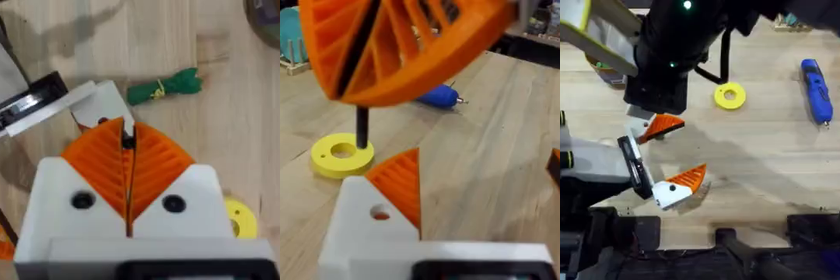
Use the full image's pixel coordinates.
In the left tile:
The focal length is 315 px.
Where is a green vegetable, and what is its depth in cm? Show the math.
Location: (166, 87)
Edges: (127, 93), (201, 79)
Span in pixels = √((201 − 127)² + (93 − 79)²) = 75 px
Actual span ≈ 9.8 cm
Distance = focal length × actual span / span in pixels = 315 × 9.8 / 75 = 41.2 cm
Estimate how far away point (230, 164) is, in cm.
44.6
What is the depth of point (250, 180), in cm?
45.2
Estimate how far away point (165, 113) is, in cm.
43.0
